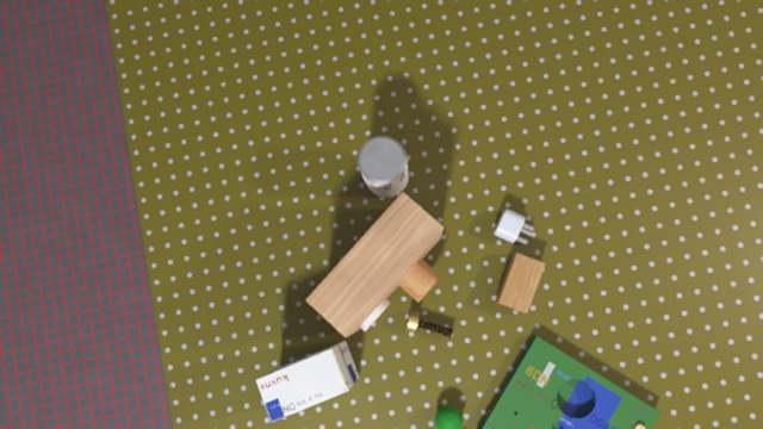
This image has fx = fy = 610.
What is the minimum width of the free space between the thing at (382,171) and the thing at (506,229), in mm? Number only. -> 149
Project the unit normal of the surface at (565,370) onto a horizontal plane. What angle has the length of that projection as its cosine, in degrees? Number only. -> 90
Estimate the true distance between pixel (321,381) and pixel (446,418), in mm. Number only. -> 197
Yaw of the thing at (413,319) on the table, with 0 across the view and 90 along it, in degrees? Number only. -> 17
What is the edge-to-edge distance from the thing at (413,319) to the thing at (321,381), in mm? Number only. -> 90
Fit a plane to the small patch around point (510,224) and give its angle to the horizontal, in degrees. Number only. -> 0
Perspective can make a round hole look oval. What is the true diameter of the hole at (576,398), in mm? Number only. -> 54
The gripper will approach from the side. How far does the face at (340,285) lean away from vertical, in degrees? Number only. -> 90
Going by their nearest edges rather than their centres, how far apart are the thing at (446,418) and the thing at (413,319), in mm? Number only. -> 92
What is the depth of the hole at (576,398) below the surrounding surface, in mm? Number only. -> 20
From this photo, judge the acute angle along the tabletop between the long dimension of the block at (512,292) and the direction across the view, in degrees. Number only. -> 68
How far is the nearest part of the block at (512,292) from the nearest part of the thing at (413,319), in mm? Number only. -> 73
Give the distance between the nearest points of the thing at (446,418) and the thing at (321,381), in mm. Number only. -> 121
